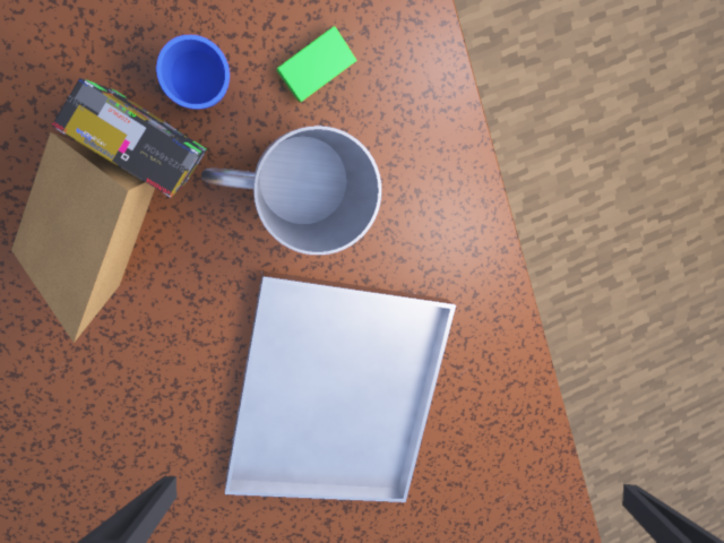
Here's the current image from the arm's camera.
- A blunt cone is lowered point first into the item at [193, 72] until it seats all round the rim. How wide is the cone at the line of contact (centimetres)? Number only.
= 4.9
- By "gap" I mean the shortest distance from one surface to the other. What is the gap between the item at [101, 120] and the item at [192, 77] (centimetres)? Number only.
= 2.1
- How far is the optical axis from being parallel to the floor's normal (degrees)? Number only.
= 19
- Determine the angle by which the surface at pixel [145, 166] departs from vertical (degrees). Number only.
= 90
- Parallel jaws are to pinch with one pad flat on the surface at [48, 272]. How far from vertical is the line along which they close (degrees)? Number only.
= 58
